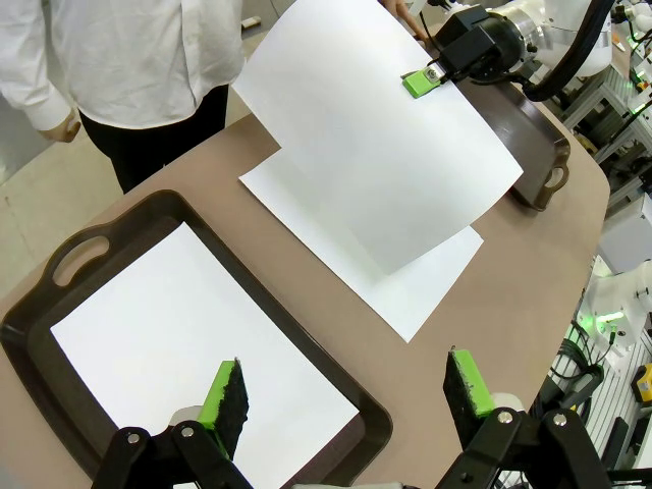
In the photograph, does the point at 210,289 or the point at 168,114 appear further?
the point at 168,114

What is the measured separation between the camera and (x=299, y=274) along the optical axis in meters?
0.437

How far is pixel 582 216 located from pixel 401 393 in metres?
0.548

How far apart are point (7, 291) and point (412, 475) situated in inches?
58.90

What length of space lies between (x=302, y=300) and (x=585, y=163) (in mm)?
762

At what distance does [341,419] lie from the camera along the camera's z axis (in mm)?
378

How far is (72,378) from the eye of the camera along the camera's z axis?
0.321 meters

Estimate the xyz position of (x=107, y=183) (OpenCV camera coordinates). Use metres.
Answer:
(-0.895, -0.262, 1.323)

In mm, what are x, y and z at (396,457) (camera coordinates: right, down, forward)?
(85, 247, 379)

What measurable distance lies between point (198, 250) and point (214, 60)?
36.1cm

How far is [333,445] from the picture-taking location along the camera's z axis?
0.366 meters

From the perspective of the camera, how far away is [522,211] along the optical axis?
58.0 cm

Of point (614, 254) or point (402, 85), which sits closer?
point (402, 85)

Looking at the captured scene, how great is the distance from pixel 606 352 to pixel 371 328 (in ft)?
2.235

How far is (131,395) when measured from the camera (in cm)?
33.1

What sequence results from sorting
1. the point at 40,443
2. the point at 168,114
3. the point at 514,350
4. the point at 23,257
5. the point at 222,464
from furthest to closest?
the point at 23,257
the point at 168,114
the point at 514,350
the point at 40,443
the point at 222,464

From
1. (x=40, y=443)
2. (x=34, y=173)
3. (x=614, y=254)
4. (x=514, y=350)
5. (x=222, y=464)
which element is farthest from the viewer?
(x=614, y=254)

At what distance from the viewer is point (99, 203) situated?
4.215 feet

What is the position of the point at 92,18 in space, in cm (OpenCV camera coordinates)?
(-31.4, -30.9, 35.6)

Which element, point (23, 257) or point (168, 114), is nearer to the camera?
point (168, 114)

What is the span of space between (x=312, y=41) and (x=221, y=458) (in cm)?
37.5

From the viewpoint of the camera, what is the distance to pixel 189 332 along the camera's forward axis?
1.231ft

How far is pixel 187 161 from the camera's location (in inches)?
17.97
